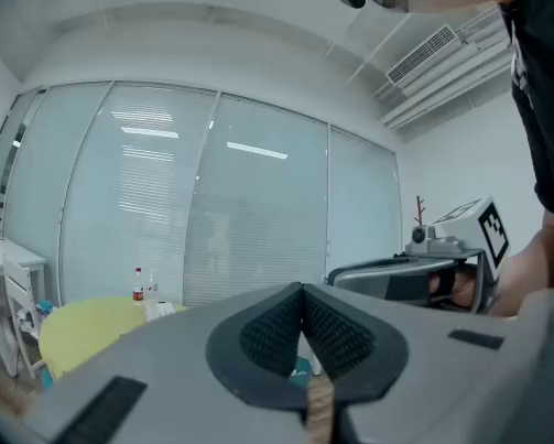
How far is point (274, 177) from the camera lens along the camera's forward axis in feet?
4.204

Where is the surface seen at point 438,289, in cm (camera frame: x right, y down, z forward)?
(13.4, 6.3, 9.9)

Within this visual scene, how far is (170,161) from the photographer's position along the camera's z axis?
3.574 feet

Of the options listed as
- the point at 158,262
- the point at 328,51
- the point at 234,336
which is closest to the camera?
the point at 234,336

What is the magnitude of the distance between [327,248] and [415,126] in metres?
2.251

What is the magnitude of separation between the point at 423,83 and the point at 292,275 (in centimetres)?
247.8

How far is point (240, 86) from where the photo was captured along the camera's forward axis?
1.233 m

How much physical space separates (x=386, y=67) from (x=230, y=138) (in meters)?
2.149

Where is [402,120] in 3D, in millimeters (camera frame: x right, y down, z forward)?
(1612, -1298, 1541)

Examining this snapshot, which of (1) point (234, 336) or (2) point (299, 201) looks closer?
(1) point (234, 336)

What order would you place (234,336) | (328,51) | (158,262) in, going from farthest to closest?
(328,51) → (158,262) → (234,336)

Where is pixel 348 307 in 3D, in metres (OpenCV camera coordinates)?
(0.034, 0.043, 0.074)

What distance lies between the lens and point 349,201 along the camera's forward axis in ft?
4.773

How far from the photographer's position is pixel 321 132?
142.4 cm

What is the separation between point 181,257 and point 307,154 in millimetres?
1275

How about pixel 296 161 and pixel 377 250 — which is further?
pixel 377 250

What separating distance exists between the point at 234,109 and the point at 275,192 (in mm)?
810

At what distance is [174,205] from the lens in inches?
43.08

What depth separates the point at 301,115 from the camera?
137.9 cm

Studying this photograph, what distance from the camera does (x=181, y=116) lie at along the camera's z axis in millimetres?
1111

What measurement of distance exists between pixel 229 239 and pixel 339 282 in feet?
3.677

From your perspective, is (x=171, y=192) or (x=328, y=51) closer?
(x=171, y=192)

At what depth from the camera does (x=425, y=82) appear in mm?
1012
